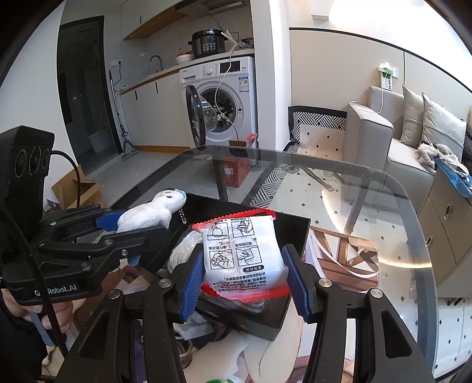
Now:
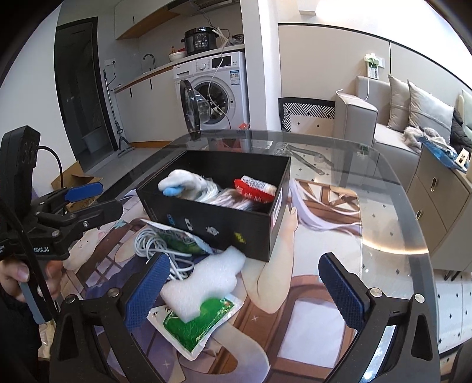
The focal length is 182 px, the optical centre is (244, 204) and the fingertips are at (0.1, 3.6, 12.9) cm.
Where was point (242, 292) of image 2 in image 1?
[243, 372]
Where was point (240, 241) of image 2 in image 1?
[243, 328]
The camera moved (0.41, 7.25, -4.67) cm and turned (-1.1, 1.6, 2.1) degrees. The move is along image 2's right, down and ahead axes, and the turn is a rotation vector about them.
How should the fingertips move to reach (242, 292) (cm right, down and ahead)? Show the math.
Same point in image 1: (243, 372)
Lens distortion: too large to triangulate
Depth by eye ≈ 17.1 cm
Right of the camera ≈ -0.3 cm
Down from the camera ≈ 9.0 cm
From the fingertips = (right, down, depth) − fingertips = (-0.3, 9.0, 17.1) − (0.1, 3.6, 12.9) = (-0.4, 5.4, 4.2) cm
Would the fingertips close on that exact spot? no
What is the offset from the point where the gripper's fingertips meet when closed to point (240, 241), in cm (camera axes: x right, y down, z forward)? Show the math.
Same point in image 1: (243, 328)
Lens distortion: too large to triangulate
Depth by eye ≈ 18.8 cm
Right of the camera = (x − centre x) × depth ÷ focal length = (240 − 244) × 18.8 ÷ 182 = -0.4 cm
Down from the camera = (y − centre y) × depth ÷ focal length = (241 − 204) × 18.8 ÷ 182 = 3.8 cm
From the fingertips = (right, down, depth) − fingertips = (-0.4, 3.8, 18.8) − (0.1, 3.6, 12.9) = (-0.5, 0.2, 5.9) cm
Would the fingertips close on that exact spot? no
